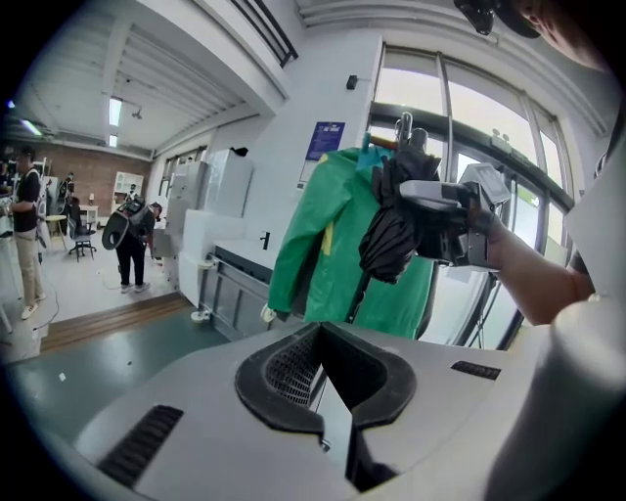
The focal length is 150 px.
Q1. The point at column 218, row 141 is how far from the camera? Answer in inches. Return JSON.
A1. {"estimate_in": 70.0}

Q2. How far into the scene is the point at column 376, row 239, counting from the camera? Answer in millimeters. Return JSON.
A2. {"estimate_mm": 176}

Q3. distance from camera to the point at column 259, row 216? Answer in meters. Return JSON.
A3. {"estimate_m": 1.501}

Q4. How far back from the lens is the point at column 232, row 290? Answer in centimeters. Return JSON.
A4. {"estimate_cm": 112.9}

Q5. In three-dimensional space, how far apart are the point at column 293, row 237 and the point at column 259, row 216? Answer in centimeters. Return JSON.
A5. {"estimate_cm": 126.4}

